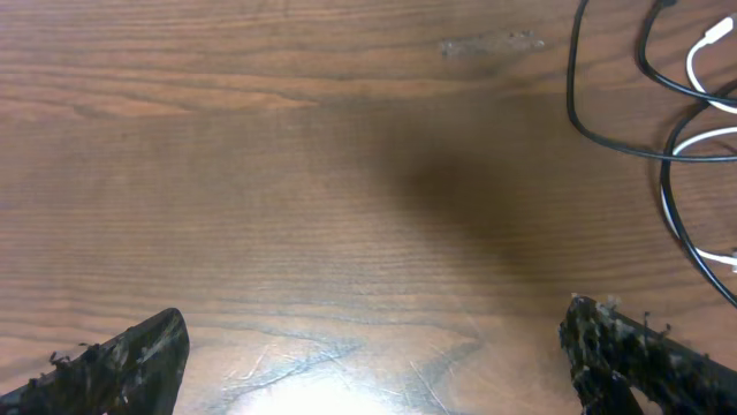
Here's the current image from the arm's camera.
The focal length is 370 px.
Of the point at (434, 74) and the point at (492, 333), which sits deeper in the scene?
The point at (434, 74).
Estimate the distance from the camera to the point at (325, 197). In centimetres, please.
About 27.9 cm.
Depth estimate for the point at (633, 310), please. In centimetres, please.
About 24.6 cm.
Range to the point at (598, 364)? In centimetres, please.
About 8.1 cm.
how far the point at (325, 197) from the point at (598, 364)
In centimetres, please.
About 21.8 cm.
